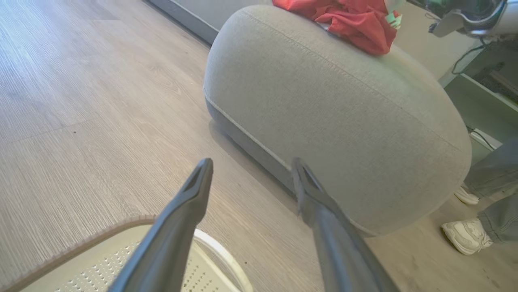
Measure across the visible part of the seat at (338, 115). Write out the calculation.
Actual size ≈ 54.3 cm
Endpoints: (215, 40), (456, 187)
Size in the image = √((456 − 215)² + (187 − 40)²) = 282 px
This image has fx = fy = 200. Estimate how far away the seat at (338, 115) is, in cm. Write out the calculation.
Depth = focal length × actual size ÷ size in the image = 200 × 54.3 ÷ 282 = 38.5 cm
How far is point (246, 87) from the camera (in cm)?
43.5
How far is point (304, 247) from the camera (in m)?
0.46
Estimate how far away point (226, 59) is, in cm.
44.0
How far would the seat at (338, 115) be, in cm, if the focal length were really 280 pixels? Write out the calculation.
Depth = focal length × actual size ÷ size in the image = 280 × 54.3 ÷ 282 = 53.9 cm
